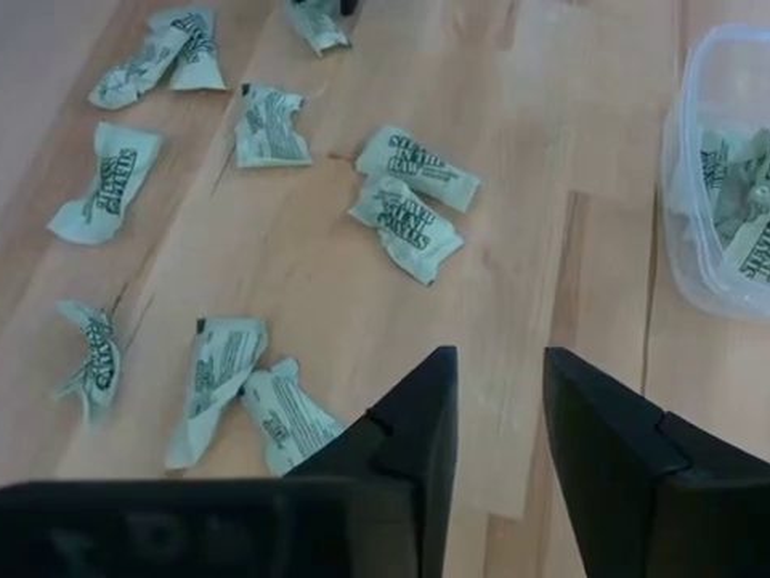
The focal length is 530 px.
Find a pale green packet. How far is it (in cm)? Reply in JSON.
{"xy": [85, 222], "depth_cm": 22.3}
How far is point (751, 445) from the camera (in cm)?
22.4
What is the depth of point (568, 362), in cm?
9.7
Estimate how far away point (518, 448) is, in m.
0.213
